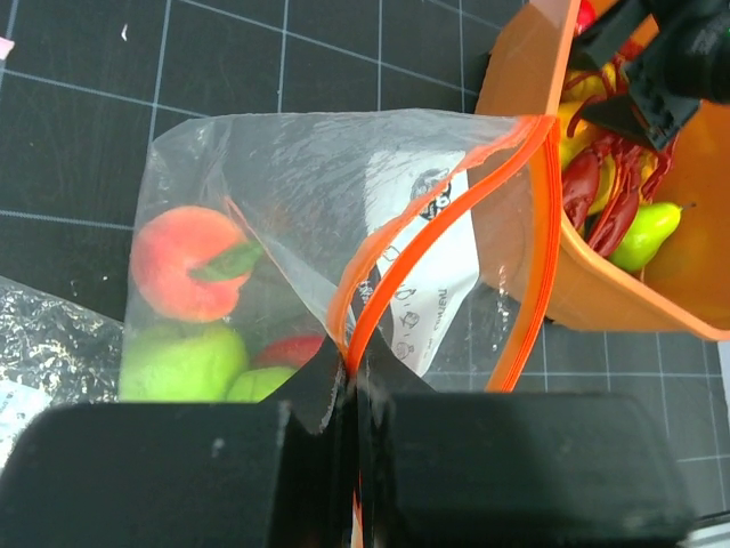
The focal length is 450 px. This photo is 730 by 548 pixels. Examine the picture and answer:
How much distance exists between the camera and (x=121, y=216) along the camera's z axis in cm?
34.5

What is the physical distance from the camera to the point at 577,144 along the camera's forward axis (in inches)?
18.09

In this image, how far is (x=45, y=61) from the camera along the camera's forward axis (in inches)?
13.41

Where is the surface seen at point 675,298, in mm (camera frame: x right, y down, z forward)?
(323, 23, 463)

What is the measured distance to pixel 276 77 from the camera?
42.2cm

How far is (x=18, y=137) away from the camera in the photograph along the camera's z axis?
324mm

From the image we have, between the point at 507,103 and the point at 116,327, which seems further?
the point at 507,103

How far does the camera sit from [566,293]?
400 mm

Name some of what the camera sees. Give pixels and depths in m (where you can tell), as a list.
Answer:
- green apple [184, 363]
- white label [431, 259]
- green pear [647, 234]: 0.466 m
- zipper [382, 247]

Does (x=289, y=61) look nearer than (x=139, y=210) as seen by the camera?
No

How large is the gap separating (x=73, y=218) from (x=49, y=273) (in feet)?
0.144

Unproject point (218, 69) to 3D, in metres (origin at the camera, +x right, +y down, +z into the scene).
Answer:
(-0.133, -0.186, 0.399)

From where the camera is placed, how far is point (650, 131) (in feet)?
1.212

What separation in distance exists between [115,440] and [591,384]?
0.587 metres

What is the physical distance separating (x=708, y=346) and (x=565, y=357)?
0.294 meters

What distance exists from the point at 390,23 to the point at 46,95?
1.126ft

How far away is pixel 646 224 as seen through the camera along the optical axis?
466 mm

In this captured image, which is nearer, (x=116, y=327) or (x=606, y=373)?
(x=116, y=327)
